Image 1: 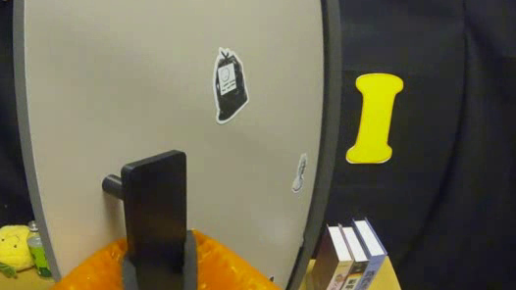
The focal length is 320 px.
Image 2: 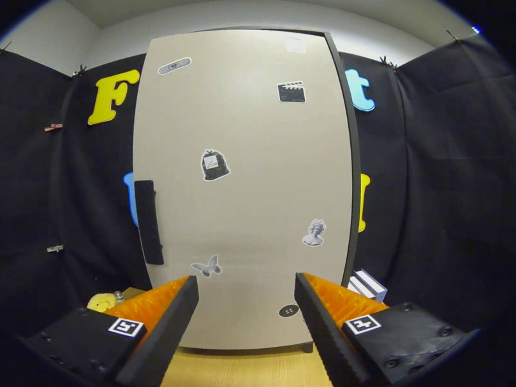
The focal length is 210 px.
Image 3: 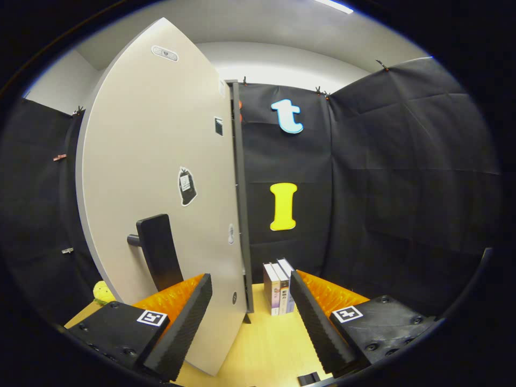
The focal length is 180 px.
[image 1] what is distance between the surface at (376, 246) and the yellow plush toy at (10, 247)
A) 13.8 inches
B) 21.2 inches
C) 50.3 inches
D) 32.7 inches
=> D
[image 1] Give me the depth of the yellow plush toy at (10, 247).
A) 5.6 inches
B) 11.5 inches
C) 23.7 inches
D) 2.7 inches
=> C
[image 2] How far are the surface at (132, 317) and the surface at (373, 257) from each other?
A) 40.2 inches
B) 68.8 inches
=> A
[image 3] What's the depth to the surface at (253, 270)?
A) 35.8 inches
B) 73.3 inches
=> A
